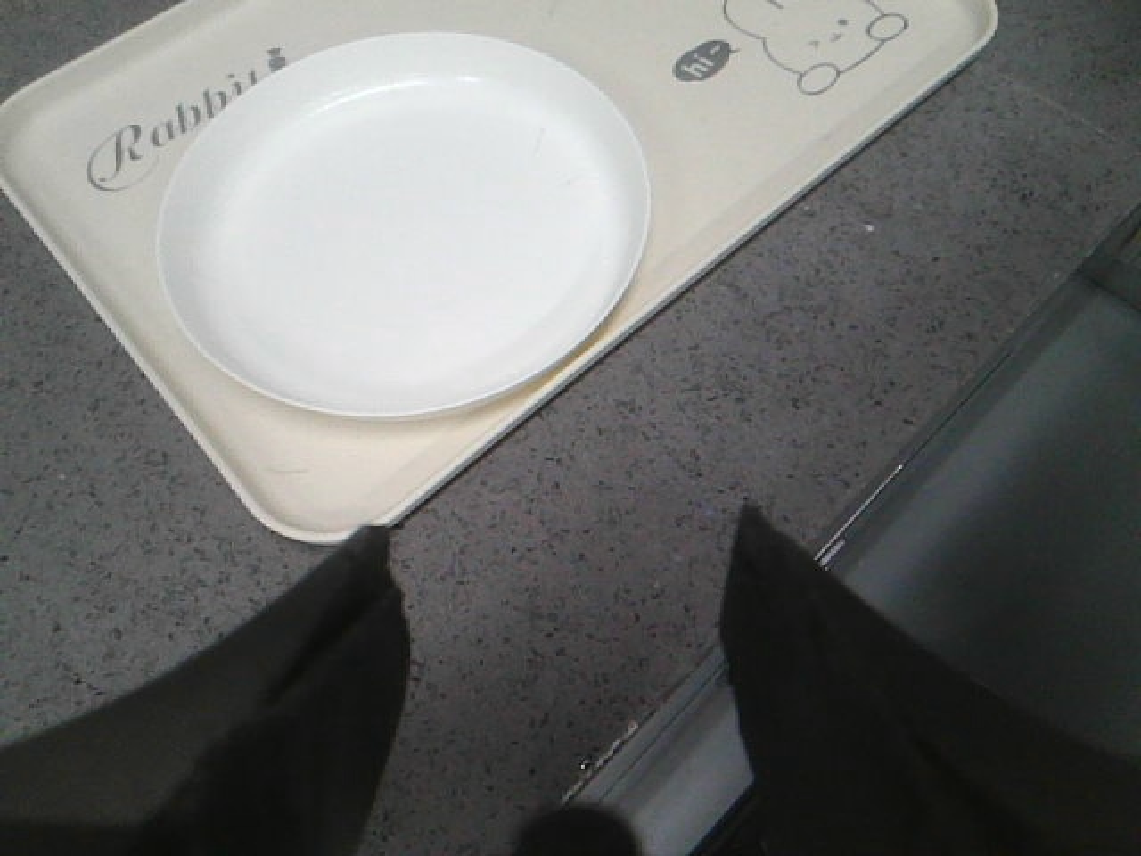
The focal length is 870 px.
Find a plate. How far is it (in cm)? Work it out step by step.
Pixel: (405, 223)
Opposite edges: (162, 283), (646, 168)
Apparent span = sqrt((646 - 162)^2 + (283 - 168)^2) = 497 px
True span ≈ 18.4 cm
Depth = focal length * true span / apparent span = 870 * 18.4 / 497 = 32.2 cm
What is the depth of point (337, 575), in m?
0.099
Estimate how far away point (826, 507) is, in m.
0.288
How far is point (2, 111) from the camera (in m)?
0.376
